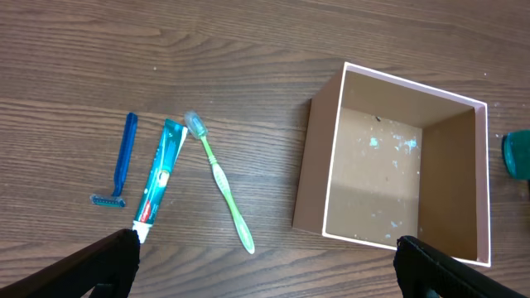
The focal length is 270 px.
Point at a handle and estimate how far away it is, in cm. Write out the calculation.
Position in the image: (131, 122)
Opposite edges: (115, 195), (133, 113)
Size in the image = √((133 - 115)² + (195 - 113)²) = 84 px
Physical size ≈ 9.9 cm
Distance = focal length · physical size / size in the image = 270 · 9.9 / 84 = 31.8 cm
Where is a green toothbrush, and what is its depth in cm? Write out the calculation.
Position in the image: (194, 122)
Opposite edges: (189, 112), (254, 250)
Size in the image = √((254 - 189)² + (250 - 112)²) = 153 px
Physical size ≈ 18.5 cm
Distance = focal length · physical size / size in the image = 270 · 18.5 / 153 = 32.6 cm
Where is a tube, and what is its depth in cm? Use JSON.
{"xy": [174, 132], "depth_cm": 32.6}
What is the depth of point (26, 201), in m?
0.294
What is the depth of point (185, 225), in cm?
32.1
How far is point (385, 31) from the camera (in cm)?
44.1
